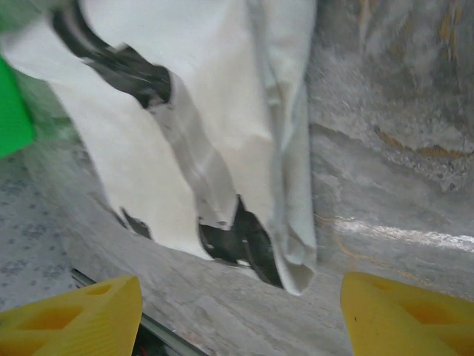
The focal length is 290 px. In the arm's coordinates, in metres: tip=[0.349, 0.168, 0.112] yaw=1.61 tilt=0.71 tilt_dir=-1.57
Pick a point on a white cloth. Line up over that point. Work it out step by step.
White cloth: pixel (238, 53)
Going straight down, the gripper lands at: (352, 187)
Offset right in the image: about -0.048 m
Offset up in the image: about 0.069 m
Image right, in the arm's axes = (cos(yaw), sin(yaw)) = (cos(1.61), sin(1.61)) = (-0.039, 0.999)
Image up, in the arm's axes = (-sin(yaw), cos(yaw)) = (-0.999, -0.039)
Move = offset right * image right + offset up * image up = -0.048 * (-0.039, 0.999) + 0.069 * (-0.999, -0.039) = (-0.067, -0.051) m
Target = tip + move = (0.349, 0.168) + (-0.067, -0.051) = (0.282, 0.117) m
Distance to move = sqrt((-0.067)^2 + (-0.051)^2) = 0.084 m
Lined up already (within 0.02 m)? 0.084 >= 0.02, so no
